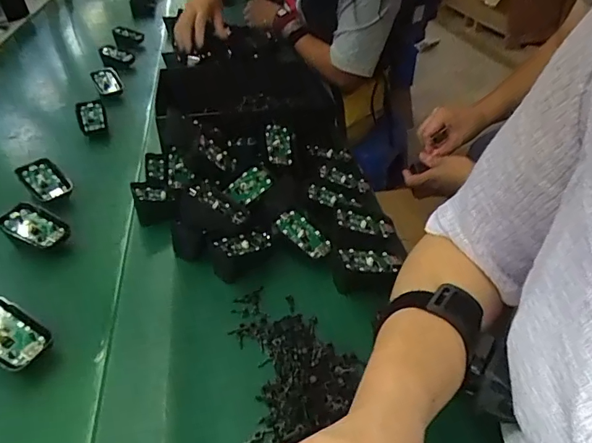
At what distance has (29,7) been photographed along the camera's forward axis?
124.7 centimetres

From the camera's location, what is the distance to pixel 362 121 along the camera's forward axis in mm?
1101

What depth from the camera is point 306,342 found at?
0.391 metres

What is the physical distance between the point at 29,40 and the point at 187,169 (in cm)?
96.5

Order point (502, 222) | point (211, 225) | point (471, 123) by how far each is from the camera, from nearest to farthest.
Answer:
point (502, 222) → point (211, 225) → point (471, 123)

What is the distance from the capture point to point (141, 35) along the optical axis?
1016mm

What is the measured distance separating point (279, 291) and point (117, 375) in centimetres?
17.1

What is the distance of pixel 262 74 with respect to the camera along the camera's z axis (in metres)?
0.888

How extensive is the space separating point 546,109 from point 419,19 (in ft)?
4.421

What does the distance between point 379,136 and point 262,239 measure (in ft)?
2.562

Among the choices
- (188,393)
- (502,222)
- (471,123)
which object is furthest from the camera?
(471,123)

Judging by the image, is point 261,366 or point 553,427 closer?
point 553,427

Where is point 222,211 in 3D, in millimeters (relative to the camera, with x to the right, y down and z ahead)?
(-76, -10, 466)

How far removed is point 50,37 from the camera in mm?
1244

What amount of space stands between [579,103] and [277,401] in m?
0.277

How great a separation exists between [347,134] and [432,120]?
1.007 feet

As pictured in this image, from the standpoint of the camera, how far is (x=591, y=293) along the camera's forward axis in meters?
0.186

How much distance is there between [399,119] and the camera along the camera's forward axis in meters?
1.236

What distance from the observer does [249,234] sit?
47.5cm

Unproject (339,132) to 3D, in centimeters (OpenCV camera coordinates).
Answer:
(10.3, -21.0, 107.7)

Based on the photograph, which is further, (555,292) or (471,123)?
(471,123)

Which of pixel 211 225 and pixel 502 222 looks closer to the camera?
pixel 502 222

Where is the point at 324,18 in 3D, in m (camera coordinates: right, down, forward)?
(0.064, -0.451, 1.007)
